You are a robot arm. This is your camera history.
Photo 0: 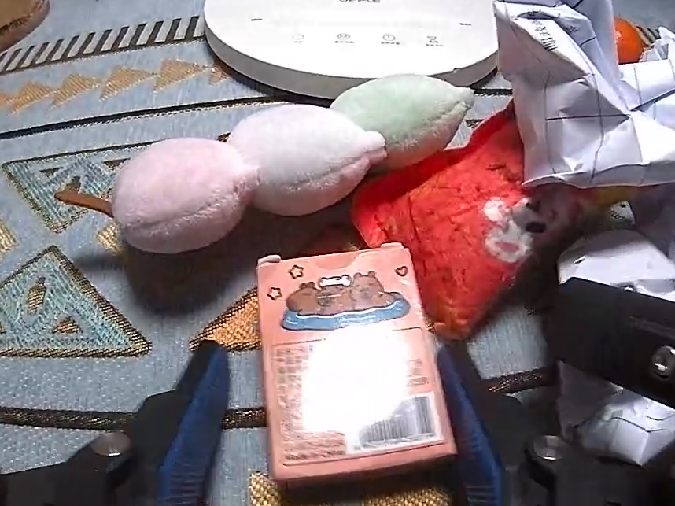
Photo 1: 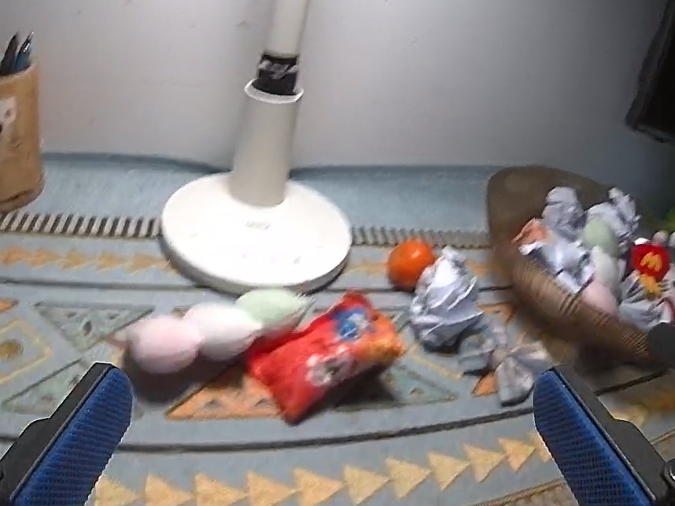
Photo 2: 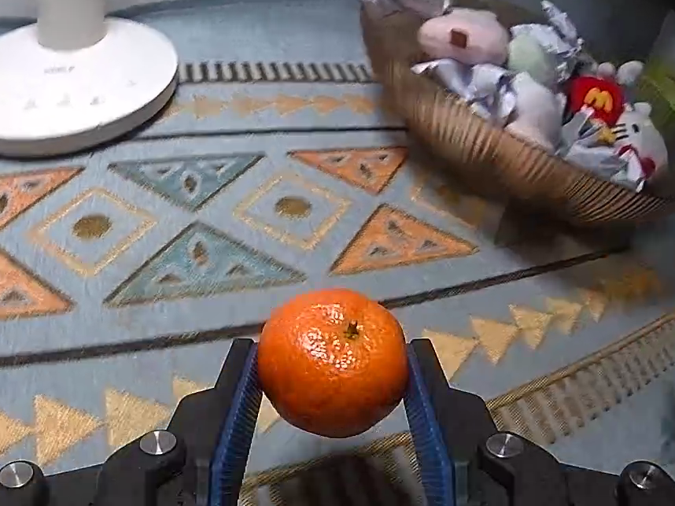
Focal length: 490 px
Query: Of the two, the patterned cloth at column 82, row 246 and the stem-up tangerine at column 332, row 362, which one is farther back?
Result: the patterned cloth
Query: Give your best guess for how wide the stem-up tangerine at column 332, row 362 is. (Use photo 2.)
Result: ~3.4 centimeters
